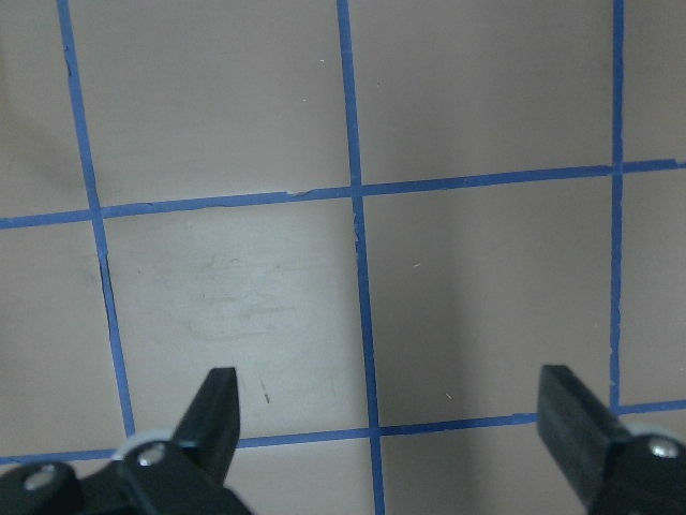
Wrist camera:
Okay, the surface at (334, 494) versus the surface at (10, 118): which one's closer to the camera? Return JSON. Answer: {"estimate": "surface at (10, 118)"}
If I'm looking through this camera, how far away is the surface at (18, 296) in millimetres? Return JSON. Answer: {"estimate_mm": 468}
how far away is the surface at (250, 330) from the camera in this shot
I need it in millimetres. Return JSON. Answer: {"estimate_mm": 477}
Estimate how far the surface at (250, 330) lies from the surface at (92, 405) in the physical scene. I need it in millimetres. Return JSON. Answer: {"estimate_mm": 173}
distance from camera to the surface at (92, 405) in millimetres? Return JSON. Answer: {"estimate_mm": 487}
